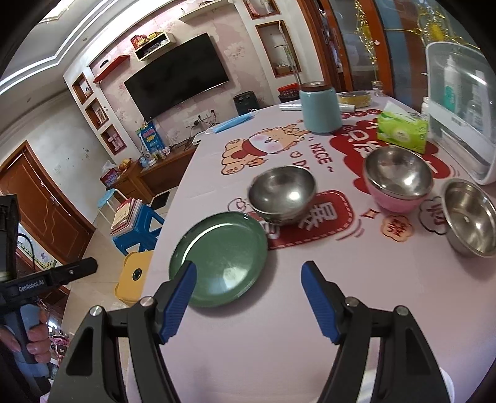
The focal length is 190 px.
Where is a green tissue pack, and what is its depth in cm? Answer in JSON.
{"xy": [400, 128], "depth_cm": 29.5}
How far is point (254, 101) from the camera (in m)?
1.610
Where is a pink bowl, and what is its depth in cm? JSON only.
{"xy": [395, 205], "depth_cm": 20.8}
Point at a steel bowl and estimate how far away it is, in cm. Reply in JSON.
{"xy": [281, 193], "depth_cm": 31.0}
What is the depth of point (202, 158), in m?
0.614
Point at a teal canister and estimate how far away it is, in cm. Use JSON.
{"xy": [317, 95], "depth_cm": 38.4}
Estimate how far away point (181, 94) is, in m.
1.672
